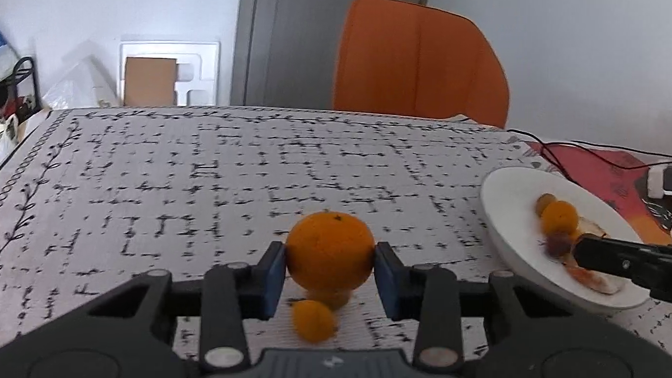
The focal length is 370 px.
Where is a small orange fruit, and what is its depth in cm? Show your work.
Location: (328, 247)
Opposite edges: (330, 212), (330, 291)
Apparent size = 291 - 212 = 79 px
True size ≈ 3.1 cm
Depth = focal length · true size / apparent size = 370 · 3.1 / 79 = 14.5 cm
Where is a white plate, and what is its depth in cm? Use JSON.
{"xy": [511, 191], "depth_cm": 34.2}
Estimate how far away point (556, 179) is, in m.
0.362
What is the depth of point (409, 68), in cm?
78.2
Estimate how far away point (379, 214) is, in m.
0.308
